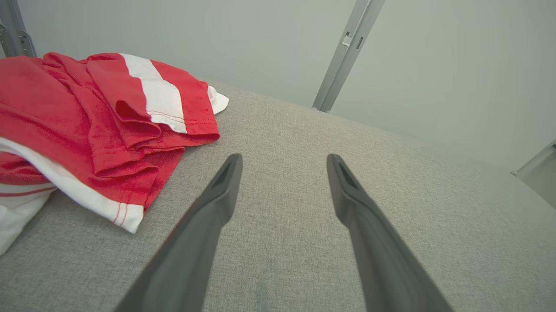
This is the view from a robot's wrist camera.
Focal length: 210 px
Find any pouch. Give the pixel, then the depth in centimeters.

I can't find the pouch in this picture.

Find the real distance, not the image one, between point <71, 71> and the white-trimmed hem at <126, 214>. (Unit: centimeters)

17.3 centimetres.

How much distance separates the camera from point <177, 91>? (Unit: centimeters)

24.6 centimetres.

